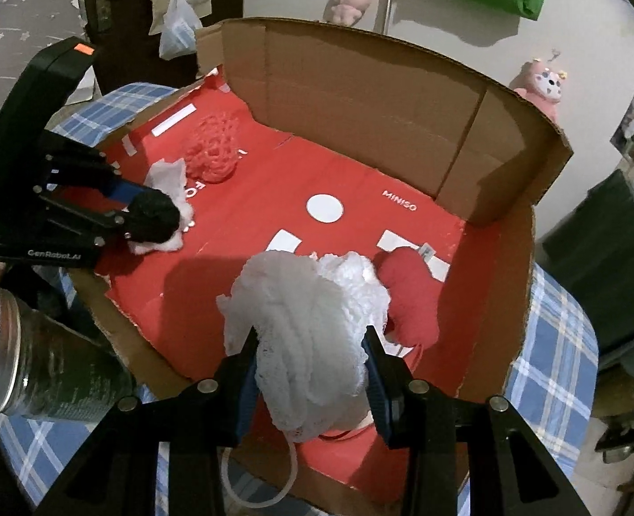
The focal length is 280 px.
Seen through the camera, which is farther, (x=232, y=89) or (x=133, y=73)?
(x=133, y=73)

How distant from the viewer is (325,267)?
12.9 centimetres

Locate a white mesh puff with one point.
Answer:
[304,318]

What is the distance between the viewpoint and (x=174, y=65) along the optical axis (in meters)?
0.921

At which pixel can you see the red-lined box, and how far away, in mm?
(483, 113), 164 mm

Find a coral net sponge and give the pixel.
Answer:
(213,146)

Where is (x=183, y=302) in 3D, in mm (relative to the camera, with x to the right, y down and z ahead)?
(-96, 32, 181)

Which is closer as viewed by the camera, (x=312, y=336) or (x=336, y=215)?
(x=312, y=336)

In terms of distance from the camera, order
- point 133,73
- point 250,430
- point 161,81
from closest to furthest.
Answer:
point 250,430 → point 133,73 → point 161,81

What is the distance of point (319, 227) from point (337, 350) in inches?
5.51

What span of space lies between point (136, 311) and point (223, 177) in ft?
0.464

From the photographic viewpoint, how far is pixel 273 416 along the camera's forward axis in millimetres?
95

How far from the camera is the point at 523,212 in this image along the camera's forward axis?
6.75 inches

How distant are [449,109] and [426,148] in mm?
47

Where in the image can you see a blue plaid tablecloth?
(554, 336)

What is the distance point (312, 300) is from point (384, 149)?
0.193 metres

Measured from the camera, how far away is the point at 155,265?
0.636 feet

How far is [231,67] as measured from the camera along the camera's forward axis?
10.14 inches

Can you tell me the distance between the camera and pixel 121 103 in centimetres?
36.6

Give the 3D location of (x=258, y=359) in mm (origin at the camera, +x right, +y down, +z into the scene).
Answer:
(-23, 39, 100)

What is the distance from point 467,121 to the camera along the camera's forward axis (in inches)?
7.04
